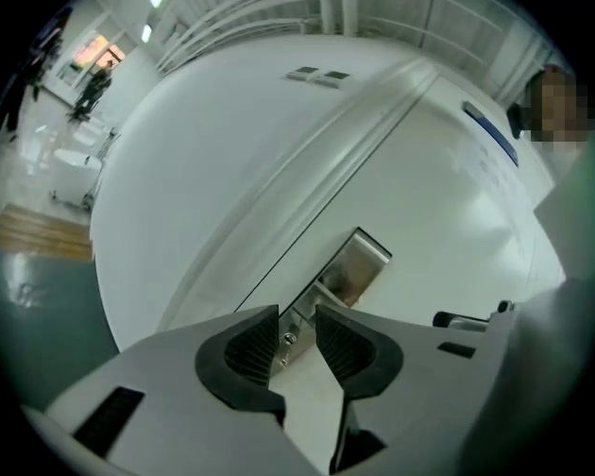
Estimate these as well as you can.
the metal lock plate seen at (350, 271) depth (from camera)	19.0 centimeters
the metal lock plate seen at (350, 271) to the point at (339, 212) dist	9.2 centimeters
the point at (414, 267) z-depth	18.2 centimeters
